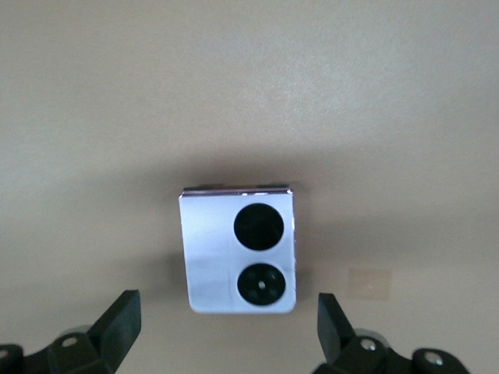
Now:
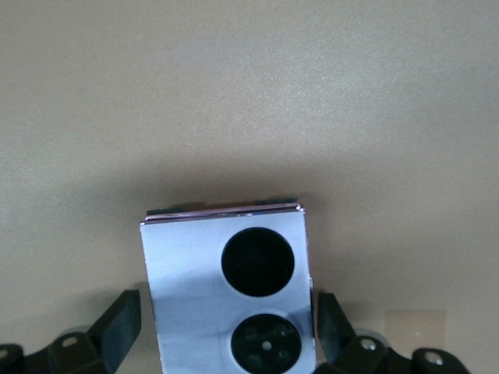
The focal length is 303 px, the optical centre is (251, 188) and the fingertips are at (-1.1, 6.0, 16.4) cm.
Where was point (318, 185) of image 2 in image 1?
[305, 175]
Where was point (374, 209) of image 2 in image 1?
[346, 195]
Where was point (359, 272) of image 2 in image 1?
[331, 240]
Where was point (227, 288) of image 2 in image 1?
[237, 244]
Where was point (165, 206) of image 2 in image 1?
[196, 185]
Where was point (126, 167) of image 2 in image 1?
[167, 157]
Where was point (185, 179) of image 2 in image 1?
[210, 167]
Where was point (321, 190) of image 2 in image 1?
[307, 179]
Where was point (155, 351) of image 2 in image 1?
[184, 285]
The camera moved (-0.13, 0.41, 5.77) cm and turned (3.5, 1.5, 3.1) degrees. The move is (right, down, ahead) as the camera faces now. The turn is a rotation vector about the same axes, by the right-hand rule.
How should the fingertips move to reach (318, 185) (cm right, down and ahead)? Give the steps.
Match in image 1: (305, 175)
Lens distortion: small
Without the rotation = (305, 175) rotated by (-3.5, -1.5, -3.1) degrees = (297, 191)
Disparity in x = 297 − 318 = -21 px
Pixels from centre = 297 − 251 = 46 px
Depth = (focal length × move right − pixels from centre × move ahead) / disparity = (303 × (-0.13) − 46 × 5.77) / (-21) = (-39.39 − 265.42) / (-21) = -304.81 / (-21) = 14.5 cm
Right of the camera = (x − centre x) × depth / focal length = (318 − 251) × 14.5 / 303 = 3.2 cm
Down from the camera = (y − centre y) × depth / focal length = (185 − 188) × 14.5 / 303 = -0.1 cm
From the fingertips = (right, down, depth) − fingertips = (3.2, -0.1, 14.5) − (-1.1, 6.0, 16.4) = (4.3, -6.1, -1.9) cm
Between the fingers? no
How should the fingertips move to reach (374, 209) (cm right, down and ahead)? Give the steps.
Match in image 1: (346, 195)
Lens distortion: small
Without the rotation = (346, 195) rotated by (-3.5, -1.5, -3.1) degrees = (338, 209)
Disparity in x = 338 − 374 = -36 px
Pixels from centre = 338 − 251 = 87 px
Depth = (focal length × move right − pixels from centre × move ahead) / disparity = (303 × (-0.13) − 87 × 5.77) / (-36) = (-39.39 − 501.99) / (-36) = -541.38 / (-36) = 15.0 cm
Right of the camera = (x − centre x) × depth / focal length = (374 − 251) × 15.0 / 303 = 6.1 cm
Down from the camera = (y − centre y) × depth / focal length = (209 − 188) × 15.0 / 303 = 1.0 cm
From the fingertips = (right, down, depth) − fingertips = (6.1, 1.0, 15.0) − (-1.1, 6.0, 16.4) = (7.2, -5.0, -1.4) cm
Between the fingers? no
